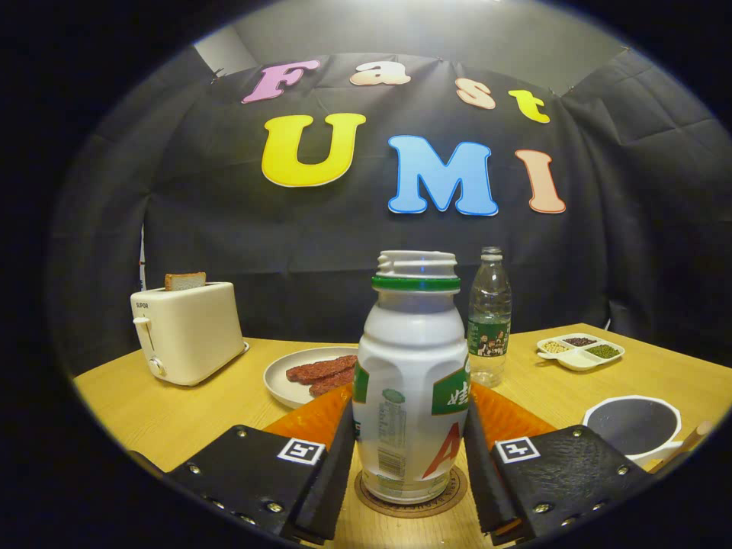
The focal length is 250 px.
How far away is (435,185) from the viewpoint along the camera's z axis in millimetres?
689

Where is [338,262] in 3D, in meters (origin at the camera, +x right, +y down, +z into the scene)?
(-0.076, -0.036, 0.669)

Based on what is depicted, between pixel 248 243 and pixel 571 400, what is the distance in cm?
78.5

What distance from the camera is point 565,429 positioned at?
0.168ft

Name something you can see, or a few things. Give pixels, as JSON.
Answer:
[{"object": "wooden table", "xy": [147, 412]}, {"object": "round brown coaster", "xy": [412, 511]}, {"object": "cream toaster", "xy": [187, 332]}, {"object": "clear water bottle", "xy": [489, 316]}, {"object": "cup", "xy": [633, 427]}]

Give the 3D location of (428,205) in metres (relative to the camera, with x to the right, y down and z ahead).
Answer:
(0.173, -0.232, 0.685)

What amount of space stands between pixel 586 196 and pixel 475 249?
605mm

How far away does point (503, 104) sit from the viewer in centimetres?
69.4

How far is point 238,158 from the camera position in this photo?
62.9 cm

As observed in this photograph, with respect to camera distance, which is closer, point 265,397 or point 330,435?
point 330,435

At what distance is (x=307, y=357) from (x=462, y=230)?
1.939 feet

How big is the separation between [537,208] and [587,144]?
56.4 centimetres

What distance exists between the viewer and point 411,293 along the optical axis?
0.10 meters

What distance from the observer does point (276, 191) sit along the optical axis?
2.133 ft

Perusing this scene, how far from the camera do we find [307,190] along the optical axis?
0.66 meters

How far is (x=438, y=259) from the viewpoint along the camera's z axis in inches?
3.97

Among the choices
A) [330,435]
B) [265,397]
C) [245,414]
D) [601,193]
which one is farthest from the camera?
[601,193]

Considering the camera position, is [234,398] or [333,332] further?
[333,332]
